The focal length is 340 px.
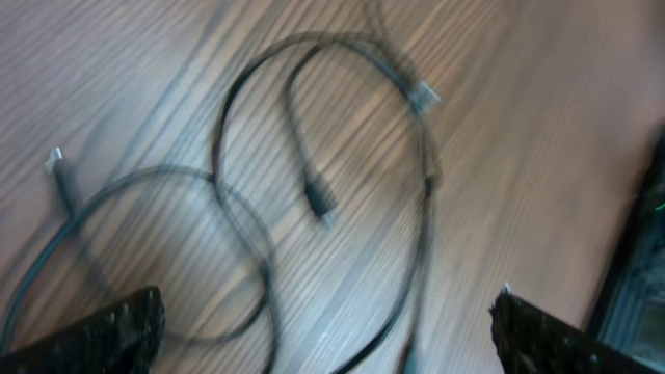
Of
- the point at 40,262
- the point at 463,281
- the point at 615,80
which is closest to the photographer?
the point at 40,262

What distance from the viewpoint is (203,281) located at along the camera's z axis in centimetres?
21.5

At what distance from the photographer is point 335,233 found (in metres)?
0.26

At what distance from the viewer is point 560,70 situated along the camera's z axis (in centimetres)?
38.0

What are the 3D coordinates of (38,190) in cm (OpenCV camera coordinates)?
(-16.0, 0.2, 18.2)

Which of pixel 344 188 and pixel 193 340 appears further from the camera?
pixel 344 188

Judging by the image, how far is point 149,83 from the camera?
0.20 m

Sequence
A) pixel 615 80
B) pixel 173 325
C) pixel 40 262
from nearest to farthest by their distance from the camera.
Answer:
pixel 40 262 → pixel 173 325 → pixel 615 80

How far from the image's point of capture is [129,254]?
198mm

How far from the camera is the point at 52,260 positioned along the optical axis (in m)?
0.18

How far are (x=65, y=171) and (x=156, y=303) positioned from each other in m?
0.14

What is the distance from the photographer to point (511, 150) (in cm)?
34.1

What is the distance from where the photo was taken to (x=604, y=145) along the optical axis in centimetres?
41.1

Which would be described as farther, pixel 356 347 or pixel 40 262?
pixel 356 347

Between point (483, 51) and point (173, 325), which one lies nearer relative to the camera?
point (173, 325)

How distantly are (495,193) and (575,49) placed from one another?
21.9 centimetres

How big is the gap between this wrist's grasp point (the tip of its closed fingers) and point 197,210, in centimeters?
14.8

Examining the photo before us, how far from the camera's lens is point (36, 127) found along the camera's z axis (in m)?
0.18

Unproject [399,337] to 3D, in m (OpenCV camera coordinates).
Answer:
(0.054, 0.123, 0.277)

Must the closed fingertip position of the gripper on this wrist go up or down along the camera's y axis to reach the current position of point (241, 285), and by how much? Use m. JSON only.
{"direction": "down", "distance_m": 0.031}

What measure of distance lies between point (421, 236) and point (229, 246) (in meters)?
0.16

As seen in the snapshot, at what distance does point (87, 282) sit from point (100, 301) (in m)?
0.01

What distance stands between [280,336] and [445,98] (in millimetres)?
241

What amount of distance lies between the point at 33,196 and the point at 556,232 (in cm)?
44.9

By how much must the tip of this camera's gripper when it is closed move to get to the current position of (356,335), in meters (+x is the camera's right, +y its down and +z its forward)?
(0.019, 0.080, 0.165)

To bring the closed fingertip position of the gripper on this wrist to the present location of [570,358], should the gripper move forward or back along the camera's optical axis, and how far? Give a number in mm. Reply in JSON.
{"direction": "back", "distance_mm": 28}

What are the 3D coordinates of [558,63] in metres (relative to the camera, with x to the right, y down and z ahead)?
(0.254, -0.140, 0.378)
